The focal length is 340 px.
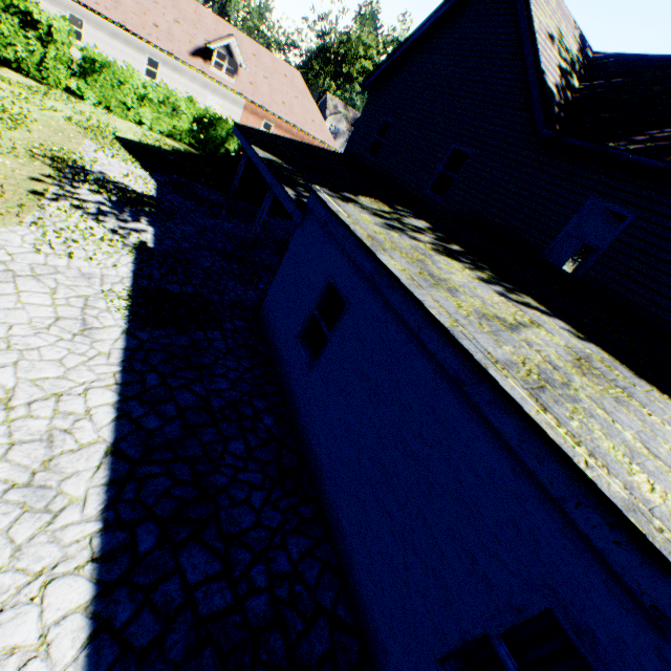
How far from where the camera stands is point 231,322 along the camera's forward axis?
7938mm

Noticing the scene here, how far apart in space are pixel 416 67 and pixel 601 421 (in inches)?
587

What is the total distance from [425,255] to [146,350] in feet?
16.9

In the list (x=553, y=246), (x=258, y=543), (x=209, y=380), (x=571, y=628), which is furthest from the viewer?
(x=553, y=246)

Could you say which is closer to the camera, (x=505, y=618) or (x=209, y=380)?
(x=505, y=618)

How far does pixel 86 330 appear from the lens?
573 centimetres

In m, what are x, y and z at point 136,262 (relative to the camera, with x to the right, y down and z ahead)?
(-4.76, -1.74, 8.03)

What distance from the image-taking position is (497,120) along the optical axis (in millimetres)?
9594

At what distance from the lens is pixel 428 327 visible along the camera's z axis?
3.96m

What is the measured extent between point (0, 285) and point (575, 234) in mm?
11183

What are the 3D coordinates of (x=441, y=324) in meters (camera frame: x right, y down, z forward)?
(1.18, -0.12, 3.71)

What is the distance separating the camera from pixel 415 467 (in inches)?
152

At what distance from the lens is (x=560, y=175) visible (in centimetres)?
793

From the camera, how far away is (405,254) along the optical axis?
5246mm

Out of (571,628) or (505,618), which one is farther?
(505,618)

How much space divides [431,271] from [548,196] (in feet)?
17.7

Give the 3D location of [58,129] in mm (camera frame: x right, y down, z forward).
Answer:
(-10196, -7575, 12336)

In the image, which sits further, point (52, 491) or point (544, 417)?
point (52, 491)

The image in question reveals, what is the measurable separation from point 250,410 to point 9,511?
3208mm

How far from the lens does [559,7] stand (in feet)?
35.3

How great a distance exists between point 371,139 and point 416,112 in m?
2.60

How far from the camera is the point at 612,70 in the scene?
34.9ft

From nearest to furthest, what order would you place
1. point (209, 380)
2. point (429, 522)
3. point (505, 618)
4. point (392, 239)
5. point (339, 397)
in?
point (505, 618)
point (429, 522)
point (339, 397)
point (392, 239)
point (209, 380)
